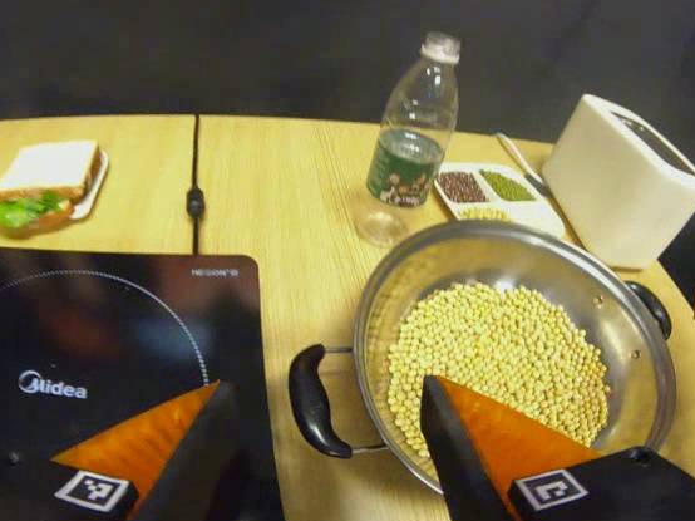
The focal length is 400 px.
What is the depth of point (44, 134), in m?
0.484
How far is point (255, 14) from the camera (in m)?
0.480
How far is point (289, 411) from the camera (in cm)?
25.9
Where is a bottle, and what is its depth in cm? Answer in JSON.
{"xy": [423, 103], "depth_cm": 31.2}
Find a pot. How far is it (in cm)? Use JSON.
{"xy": [496, 254], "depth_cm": 35.2}
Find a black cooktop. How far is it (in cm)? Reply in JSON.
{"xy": [65, 335], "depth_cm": 21.3}
